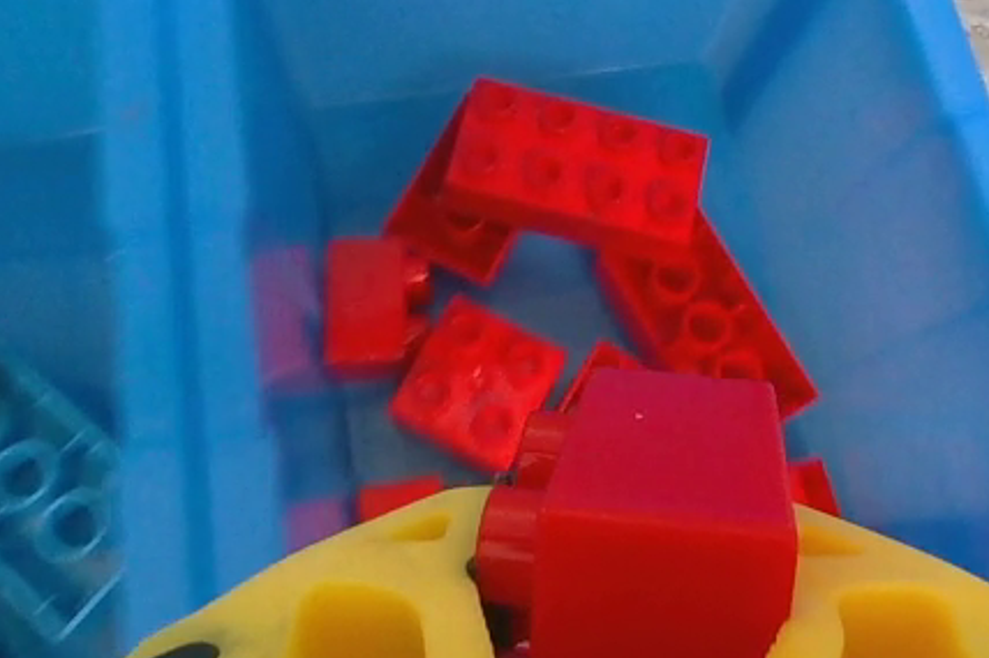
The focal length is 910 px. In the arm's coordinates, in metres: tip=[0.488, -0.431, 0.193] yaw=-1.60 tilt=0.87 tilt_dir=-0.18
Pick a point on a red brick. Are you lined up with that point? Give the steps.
Red brick: at (662, 513)
Going straight down, the gripper lands at: (624, 554)
Error right in the image ≈ -0.004 m
Error up in the image ≈ 0.001 m
Image right, in the arm's axes = (cos(yaw), sin(yaw)) = (cos(-1.60), sin(-1.60)) = (-0.029, -1.000)
Image up, in the arm's axes = (-sin(yaw), cos(yaw)) = (1.000, -0.029)
Move = error right × image right + error up × image up = -0.004 × (-0.029, -1.000) + 0.001 × (1.000, -0.029) = (0.001, 0.004) m
New position = tip + move = (0.488, -0.431) + (0.001, 0.004) = (0.489, -0.427) m
Length of the move = √(0.001² + 0.004²) = 0.004 m
Lined up (within 0.02 m)? 0.004 < 0.02, so yes
